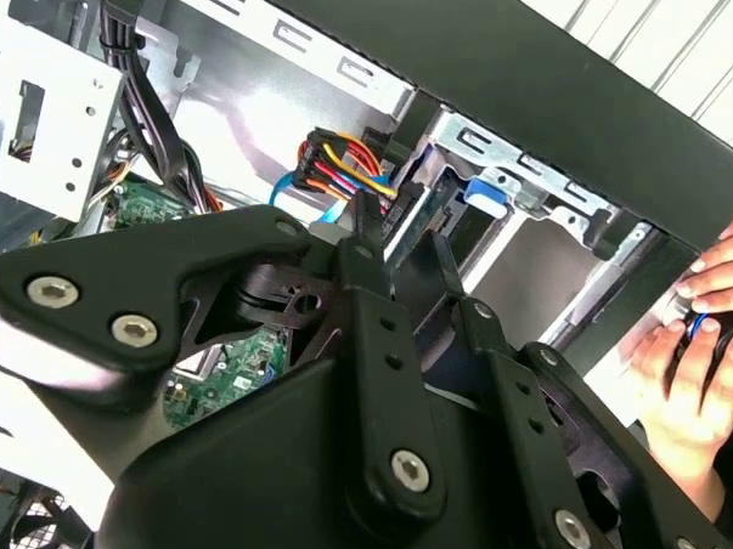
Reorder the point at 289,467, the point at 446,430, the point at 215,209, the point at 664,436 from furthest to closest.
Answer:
the point at 664,436
the point at 215,209
the point at 446,430
the point at 289,467

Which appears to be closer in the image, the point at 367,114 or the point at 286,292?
the point at 286,292

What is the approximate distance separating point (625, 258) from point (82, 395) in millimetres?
195

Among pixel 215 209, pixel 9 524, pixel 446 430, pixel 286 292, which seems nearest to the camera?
pixel 446 430

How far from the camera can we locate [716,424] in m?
0.390

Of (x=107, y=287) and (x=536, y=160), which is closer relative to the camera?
(x=107, y=287)

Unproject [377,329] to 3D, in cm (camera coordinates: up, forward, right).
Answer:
(-1.0, 9.0, 0.2)

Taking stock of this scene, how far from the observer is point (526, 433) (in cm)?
8.5

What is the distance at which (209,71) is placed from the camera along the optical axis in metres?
0.305

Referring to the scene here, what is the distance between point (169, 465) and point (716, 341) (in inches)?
17.55

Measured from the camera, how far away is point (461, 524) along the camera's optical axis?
0.230 ft

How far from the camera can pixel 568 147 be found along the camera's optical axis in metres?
0.165

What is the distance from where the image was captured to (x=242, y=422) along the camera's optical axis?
69 mm

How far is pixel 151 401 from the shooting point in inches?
2.74

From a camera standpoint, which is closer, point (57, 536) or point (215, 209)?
point (215, 209)

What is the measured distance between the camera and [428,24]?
5.72 inches

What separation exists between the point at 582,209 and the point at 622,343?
310 millimetres

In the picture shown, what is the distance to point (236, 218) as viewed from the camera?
0.106 meters

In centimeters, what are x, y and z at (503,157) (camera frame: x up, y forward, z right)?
(4.1, 17.0, 4.8)

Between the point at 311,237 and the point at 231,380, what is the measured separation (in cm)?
32.1

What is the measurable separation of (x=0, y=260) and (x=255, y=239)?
0.046 m

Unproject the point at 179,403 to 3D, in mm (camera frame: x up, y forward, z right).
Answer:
(-113, 418, -164)

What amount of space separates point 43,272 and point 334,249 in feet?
0.222
